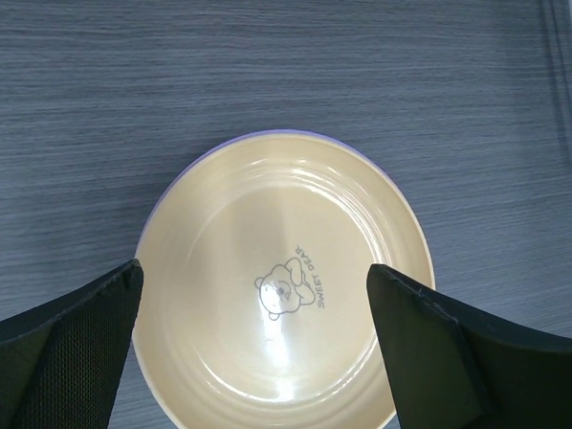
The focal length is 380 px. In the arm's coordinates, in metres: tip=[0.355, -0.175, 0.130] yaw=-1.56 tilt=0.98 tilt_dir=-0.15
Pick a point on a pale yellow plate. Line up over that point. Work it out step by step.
Pale yellow plate: pixel (260, 360)
Spot straight below the gripper: (224, 265)
Offset right in the picture ≈ 0.024 m
Offset up in the picture ≈ -0.060 m
Picture right, in the arm's axes = (cos(yaw), sin(yaw)) = (cos(-1.56), sin(-1.56)) = (0.011, -1.000)
Picture up, in the arm's axes = (-sin(yaw), cos(yaw)) = (1.000, 0.011)
Move = offset right * picture right + offset up * picture up = 0.024 * (0.011, -1.000) + (-0.060) * (1.000, 0.011) = (-0.060, -0.025) m
Target = tip + move = (0.355, -0.175) + (-0.060, -0.025) = (0.295, -0.200) m
Distance to move = sqrt((-0.060)^2 + (-0.025)^2) = 0.065 m
Lined up to begin with (within 0.02 m)? 0.065 >= 0.02, so no
